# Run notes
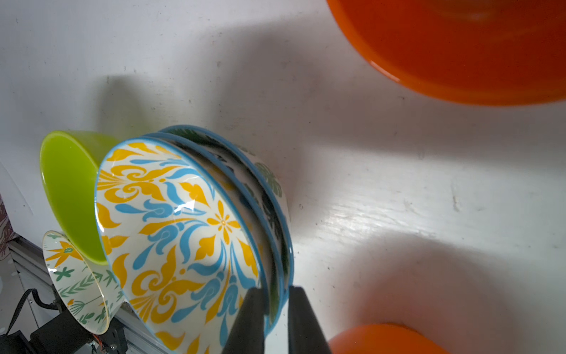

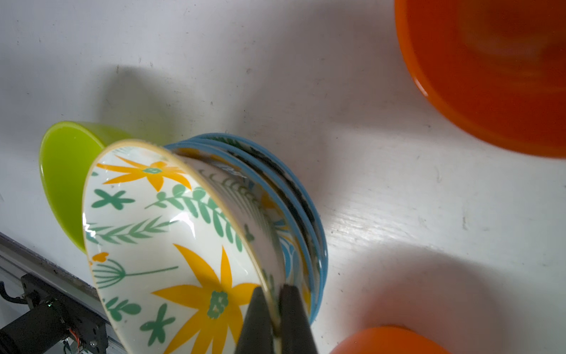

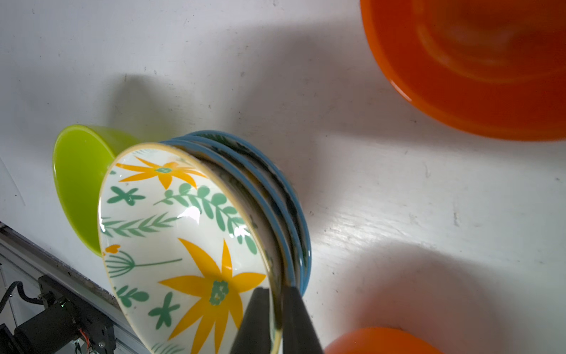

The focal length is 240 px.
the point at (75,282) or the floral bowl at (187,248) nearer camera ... the floral bowl at (187,248)
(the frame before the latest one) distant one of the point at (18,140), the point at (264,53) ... the point at (18,140)
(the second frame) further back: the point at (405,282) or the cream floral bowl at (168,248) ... the point at (405,282)
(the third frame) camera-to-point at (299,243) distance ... 115 millimeters
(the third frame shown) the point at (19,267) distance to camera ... 460 millimeters
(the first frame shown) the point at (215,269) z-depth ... 160 millimeters
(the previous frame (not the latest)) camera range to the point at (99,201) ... 126 millimeters
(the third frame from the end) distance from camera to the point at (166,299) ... 149 millimeters
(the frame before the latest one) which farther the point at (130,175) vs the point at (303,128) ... the point at (303,128)
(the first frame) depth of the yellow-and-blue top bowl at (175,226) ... 162 millimeters
